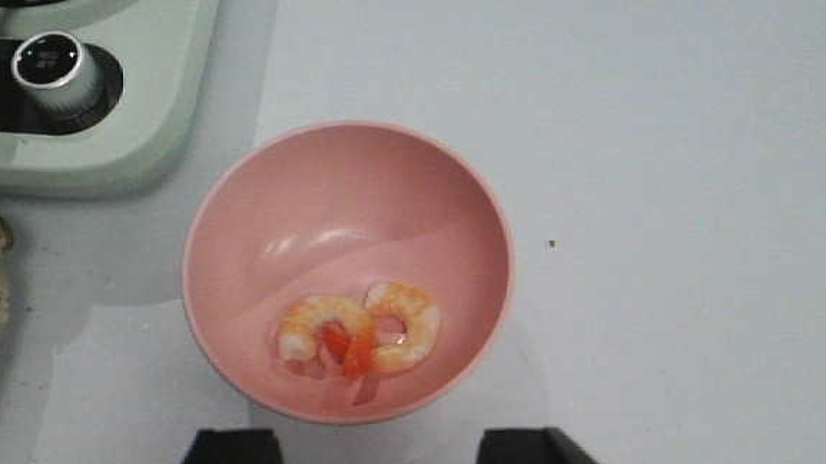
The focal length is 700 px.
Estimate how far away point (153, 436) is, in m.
0.324
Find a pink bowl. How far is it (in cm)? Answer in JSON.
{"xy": [337, 208], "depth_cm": 33.7}
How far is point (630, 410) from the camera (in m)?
0.319
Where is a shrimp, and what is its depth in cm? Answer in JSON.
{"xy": [407, 302], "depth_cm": 32.4}
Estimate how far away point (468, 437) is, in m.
0.318
